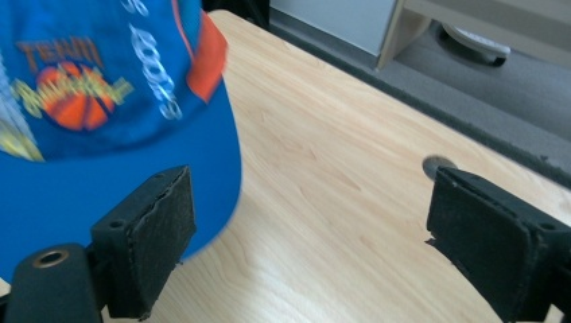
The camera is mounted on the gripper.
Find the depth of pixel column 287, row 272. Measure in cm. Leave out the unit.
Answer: 30.3
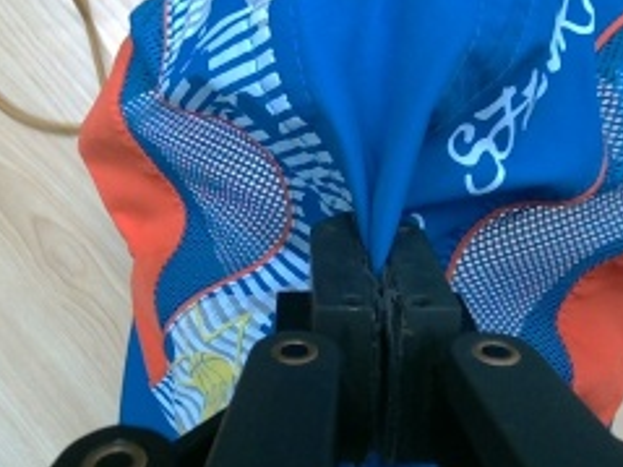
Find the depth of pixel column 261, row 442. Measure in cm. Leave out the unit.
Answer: 5.5
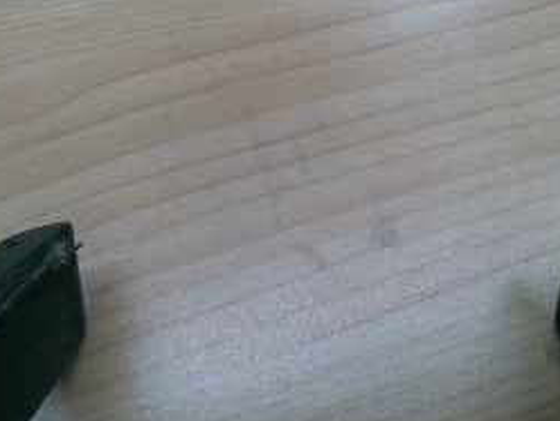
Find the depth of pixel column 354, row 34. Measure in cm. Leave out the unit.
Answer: 13.9
